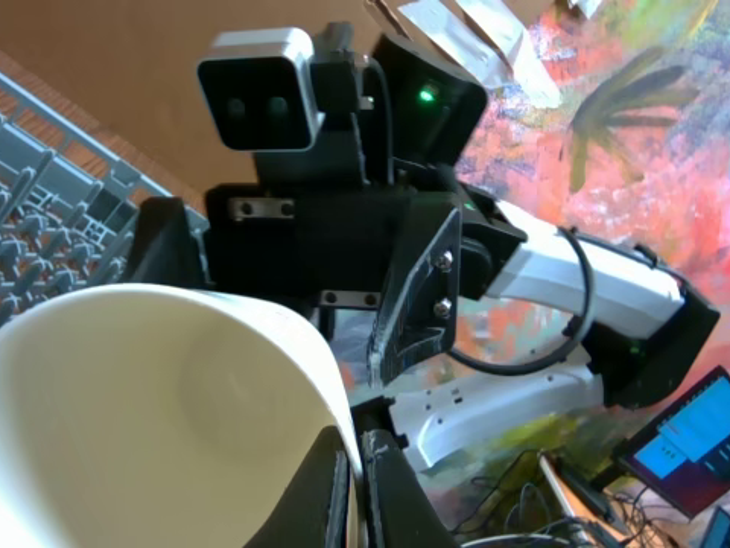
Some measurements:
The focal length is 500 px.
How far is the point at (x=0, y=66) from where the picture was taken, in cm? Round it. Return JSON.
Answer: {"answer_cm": 69}
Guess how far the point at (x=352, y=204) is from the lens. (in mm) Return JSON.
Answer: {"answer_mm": 212}
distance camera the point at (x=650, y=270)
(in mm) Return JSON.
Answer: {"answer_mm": 413}
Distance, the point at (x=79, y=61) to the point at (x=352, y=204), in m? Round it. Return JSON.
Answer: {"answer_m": 0.74}
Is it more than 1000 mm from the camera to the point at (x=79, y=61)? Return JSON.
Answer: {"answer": false}
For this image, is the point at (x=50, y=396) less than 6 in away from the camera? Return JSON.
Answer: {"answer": true}
